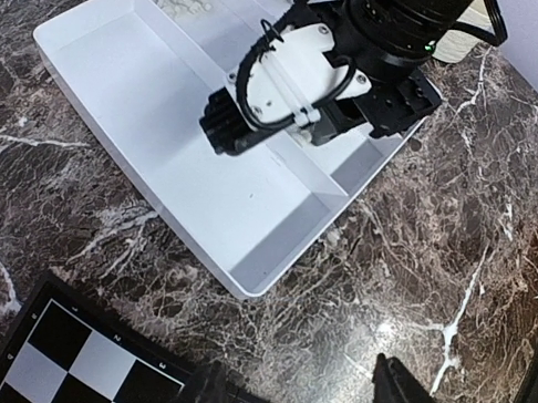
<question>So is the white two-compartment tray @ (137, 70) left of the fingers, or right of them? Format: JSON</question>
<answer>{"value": "left"}</answer>
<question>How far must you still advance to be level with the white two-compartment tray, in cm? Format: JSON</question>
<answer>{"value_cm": 23.8}</answer>
